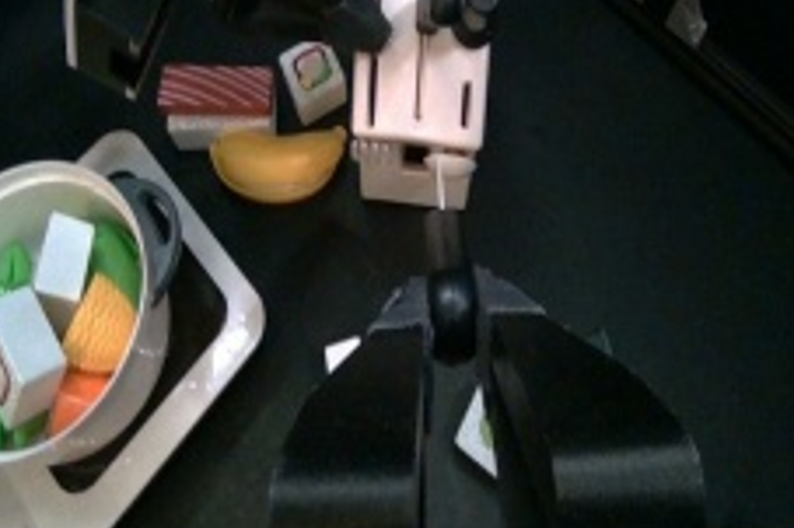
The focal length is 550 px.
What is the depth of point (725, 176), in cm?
40.6
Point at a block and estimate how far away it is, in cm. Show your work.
Pixel: (316, 82)
Edges: (292, 88), (341, 70)
Apparent size = √((341 - 292)² + (88 - 70)²) = 52 px
Physical size ≈ 3.7 cm
Distance from the camera = focal length × physical size / apparent size = 550 × 3.7 / 52 = 39.1 cm
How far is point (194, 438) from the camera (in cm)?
33.7
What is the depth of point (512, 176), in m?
0.40
